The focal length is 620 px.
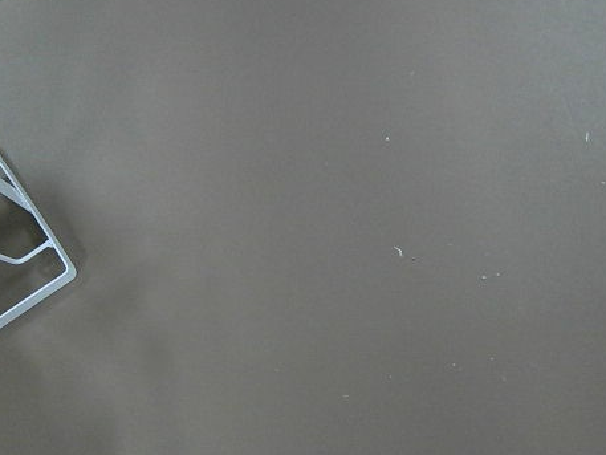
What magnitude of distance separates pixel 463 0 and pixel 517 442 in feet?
1.090

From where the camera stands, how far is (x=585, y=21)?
476 millimetres

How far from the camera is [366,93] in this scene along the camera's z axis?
1.530 feet

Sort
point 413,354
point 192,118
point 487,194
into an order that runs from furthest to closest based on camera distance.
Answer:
point 192,118 > point 487,194 > point 413,354

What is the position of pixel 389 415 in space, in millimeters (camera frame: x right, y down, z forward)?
(56, 122, 396)

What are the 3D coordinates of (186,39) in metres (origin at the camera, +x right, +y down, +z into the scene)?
(-0.091, -0.147, 0.488)

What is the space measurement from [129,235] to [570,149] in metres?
0.324

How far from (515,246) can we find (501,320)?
0.054 meters

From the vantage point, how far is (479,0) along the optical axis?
486 millimetres

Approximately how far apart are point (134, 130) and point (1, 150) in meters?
0.098

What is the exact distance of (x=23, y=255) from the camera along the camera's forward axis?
0.439 m

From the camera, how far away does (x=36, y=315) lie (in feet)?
1.404

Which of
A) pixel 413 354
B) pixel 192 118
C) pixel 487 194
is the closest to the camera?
pixel 413 354

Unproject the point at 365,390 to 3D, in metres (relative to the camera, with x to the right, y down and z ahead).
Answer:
(0.041, 0.107, 0.401)

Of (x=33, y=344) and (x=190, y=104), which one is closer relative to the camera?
(x=33, y=344)

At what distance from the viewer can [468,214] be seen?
43.3cm

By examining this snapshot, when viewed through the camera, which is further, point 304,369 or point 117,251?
point 117,251

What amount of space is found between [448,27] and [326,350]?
26.7 centimetres

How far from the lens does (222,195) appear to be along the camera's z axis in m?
0.447

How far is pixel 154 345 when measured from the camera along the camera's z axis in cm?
41.7

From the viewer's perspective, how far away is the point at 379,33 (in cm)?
48.1

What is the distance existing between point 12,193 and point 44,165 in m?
0.046

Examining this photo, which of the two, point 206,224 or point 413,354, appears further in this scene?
point 206,224
